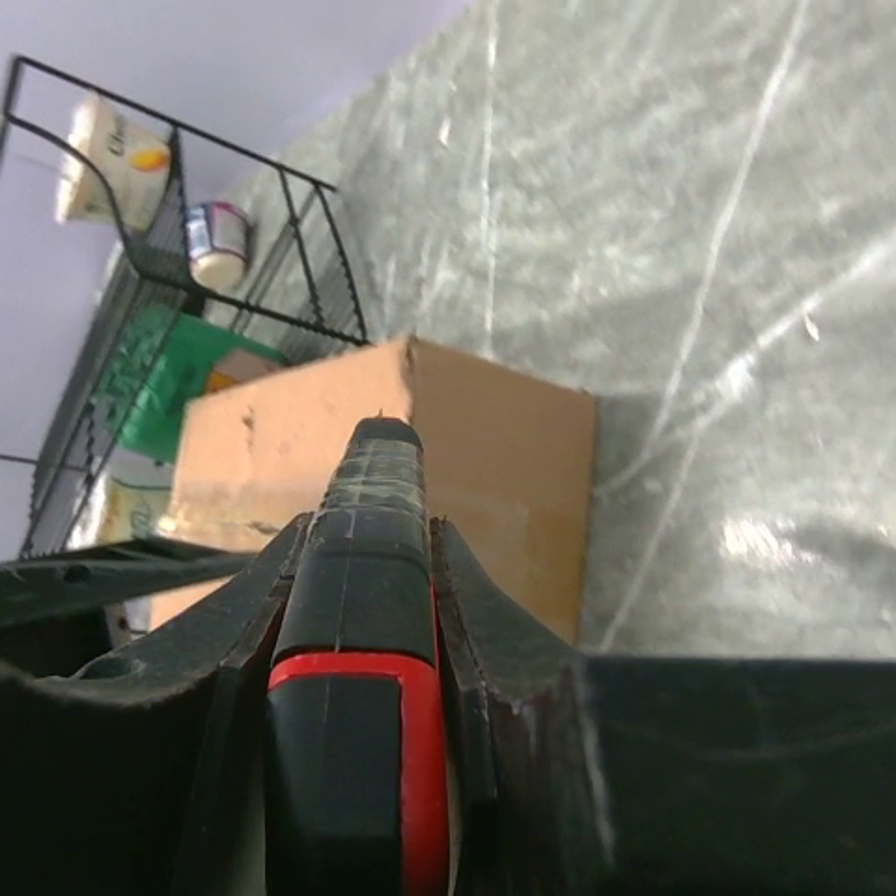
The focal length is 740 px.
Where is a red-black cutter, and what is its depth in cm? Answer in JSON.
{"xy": [353, 747], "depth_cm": 7.4}
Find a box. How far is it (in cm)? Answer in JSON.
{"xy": [506, 437], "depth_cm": 30.6}
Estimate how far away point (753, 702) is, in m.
0.035
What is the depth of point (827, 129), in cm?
27.0
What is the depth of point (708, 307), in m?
0.299
